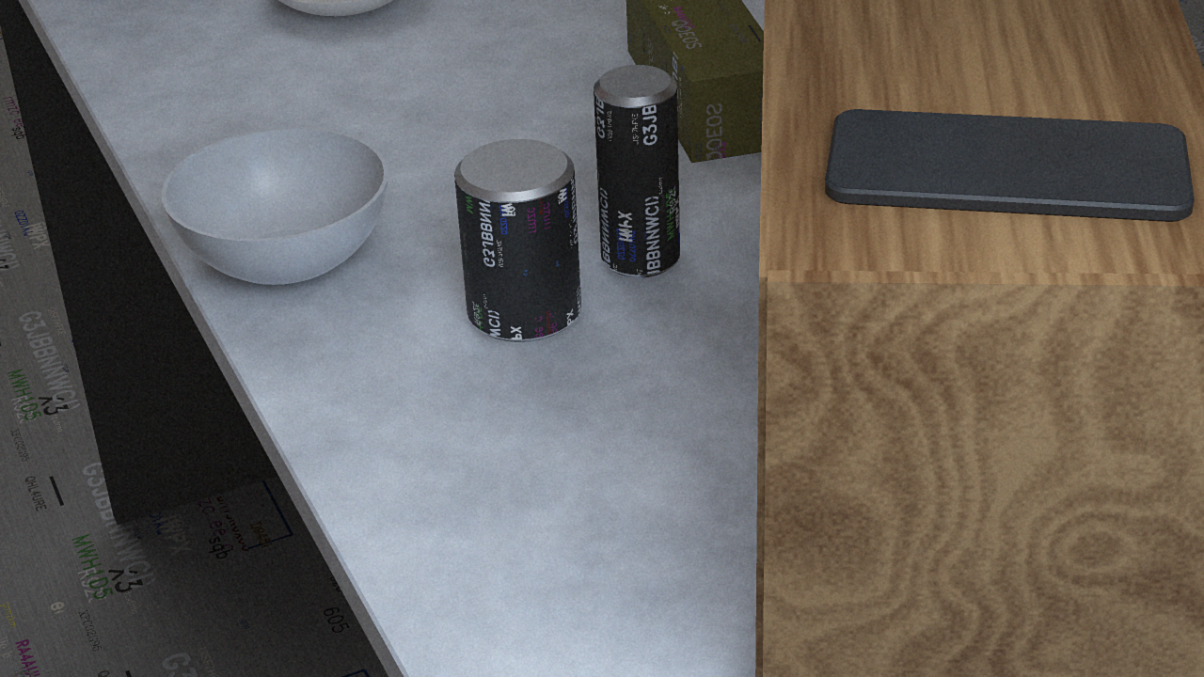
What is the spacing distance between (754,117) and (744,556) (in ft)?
1.458

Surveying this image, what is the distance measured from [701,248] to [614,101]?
14.6cm

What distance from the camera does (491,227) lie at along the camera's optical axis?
120.8 cm

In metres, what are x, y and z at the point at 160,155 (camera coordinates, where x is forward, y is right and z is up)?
(1.476, -0.328, 0.136)

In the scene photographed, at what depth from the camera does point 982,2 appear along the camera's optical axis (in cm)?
104.6

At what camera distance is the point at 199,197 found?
4.446 feet

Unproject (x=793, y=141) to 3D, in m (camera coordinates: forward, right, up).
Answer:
(0.931, 0.090, 0.092)

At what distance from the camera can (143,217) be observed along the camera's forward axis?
142.9 centimetres

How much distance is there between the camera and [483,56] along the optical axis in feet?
5.216

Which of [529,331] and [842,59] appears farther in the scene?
[529,331]

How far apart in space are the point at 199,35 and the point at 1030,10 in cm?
82.7

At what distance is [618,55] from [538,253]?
0.408 m

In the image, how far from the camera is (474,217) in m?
1.211

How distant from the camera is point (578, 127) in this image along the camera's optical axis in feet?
4.880

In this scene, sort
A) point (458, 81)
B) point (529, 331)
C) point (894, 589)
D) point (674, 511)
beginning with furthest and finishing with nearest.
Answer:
point (458, 81)
point (529, 331)
point (674, 511)
point (894, 589)

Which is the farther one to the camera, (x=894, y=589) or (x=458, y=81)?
(x=458, y=81)

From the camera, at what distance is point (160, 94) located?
5.108 feet
